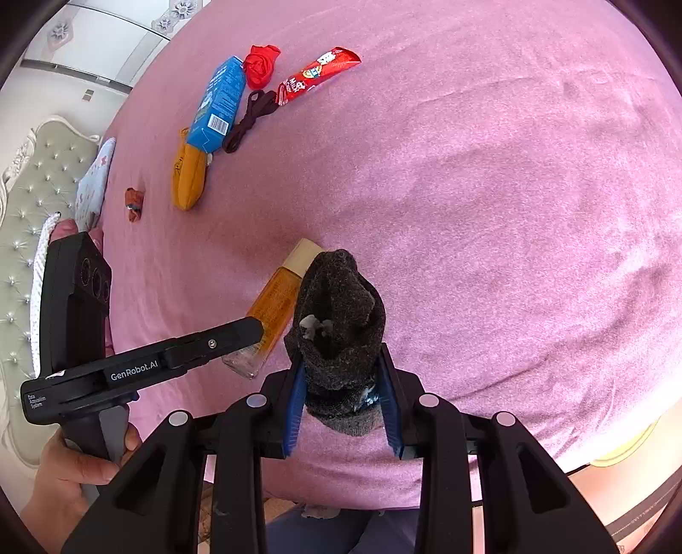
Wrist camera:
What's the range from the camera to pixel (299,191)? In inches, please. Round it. about 10 inches
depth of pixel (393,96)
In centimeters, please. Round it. about 20 centimeters
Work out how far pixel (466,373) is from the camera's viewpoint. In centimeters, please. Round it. about 17 centimeters
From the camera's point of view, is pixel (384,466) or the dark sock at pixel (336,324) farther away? pixel (384,466)
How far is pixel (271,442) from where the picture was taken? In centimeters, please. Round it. about 6 centimeters
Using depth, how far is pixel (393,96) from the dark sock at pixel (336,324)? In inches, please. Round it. about 9 inches
